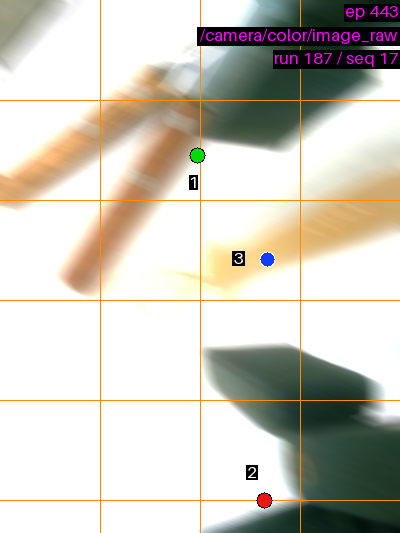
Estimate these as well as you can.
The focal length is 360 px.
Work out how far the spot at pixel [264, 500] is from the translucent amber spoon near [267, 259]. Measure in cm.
about 10.7 cm
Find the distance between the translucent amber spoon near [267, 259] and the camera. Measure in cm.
about 13.6 cm
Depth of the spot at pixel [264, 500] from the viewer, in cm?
about 15.4 cm
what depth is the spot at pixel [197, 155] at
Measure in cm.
about 15.2 cm
